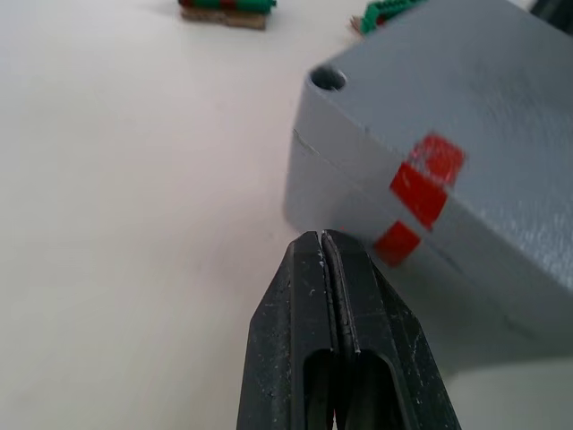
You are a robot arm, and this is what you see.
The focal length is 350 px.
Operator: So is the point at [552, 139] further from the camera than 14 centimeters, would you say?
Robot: nope
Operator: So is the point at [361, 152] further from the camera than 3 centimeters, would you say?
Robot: yep
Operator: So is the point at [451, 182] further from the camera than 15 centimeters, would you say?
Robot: nope
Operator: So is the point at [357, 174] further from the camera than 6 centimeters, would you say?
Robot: yep
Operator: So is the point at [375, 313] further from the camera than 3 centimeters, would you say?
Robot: yep
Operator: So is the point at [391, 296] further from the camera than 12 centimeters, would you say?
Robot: nope
